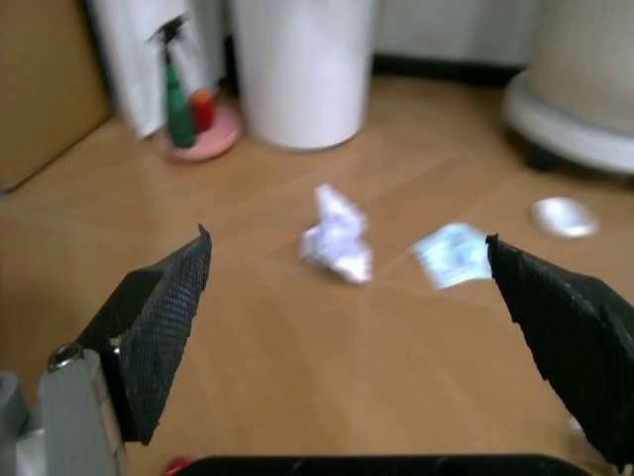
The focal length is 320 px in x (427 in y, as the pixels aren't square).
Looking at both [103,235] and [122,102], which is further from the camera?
[122,102]

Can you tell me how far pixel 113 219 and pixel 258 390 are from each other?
43.9cm

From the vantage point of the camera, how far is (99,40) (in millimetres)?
876

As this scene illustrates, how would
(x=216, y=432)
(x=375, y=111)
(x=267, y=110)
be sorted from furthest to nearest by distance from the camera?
(x=375, y=111), (x=267, y=110), (x=216, y=432)

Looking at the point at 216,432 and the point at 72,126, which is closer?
the point at 216,432

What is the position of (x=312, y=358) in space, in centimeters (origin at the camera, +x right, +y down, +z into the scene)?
(-0.1, 12.9, 47.3)

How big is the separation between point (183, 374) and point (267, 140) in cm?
52.0

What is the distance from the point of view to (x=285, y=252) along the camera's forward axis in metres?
0.606

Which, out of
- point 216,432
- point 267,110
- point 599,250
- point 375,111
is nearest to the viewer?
point 216,432

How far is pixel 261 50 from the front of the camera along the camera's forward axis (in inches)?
29.06

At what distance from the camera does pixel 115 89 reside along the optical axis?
2.994 feet

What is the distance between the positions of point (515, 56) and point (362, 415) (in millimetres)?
1112

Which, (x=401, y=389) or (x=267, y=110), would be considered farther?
(x=267, y=110)

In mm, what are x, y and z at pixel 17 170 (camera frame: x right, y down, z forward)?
(-664, -120, 711)

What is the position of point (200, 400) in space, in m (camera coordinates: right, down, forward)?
(-0.154, 0.162, 0.436)

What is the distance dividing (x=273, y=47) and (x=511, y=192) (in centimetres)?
59.7

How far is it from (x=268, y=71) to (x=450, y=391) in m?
0.623

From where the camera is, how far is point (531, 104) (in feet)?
2.565

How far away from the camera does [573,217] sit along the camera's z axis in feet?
2.140

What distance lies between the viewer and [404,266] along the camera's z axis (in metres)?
0.586

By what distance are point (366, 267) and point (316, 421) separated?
0.211m

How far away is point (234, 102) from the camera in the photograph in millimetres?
1020

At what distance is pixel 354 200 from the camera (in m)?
0.707
